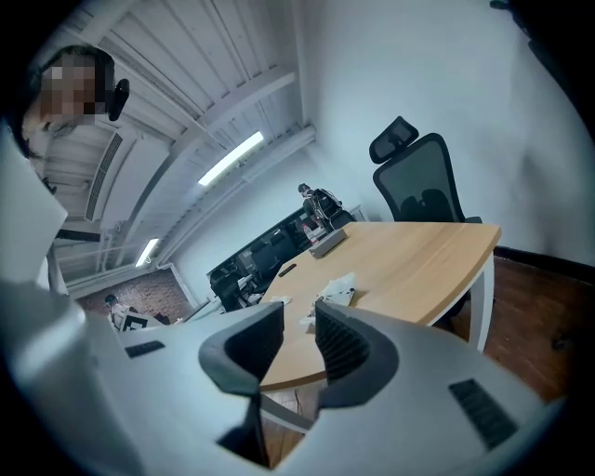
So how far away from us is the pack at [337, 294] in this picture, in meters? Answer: 0.33 metres.
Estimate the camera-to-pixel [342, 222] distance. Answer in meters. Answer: 1.64 metres.
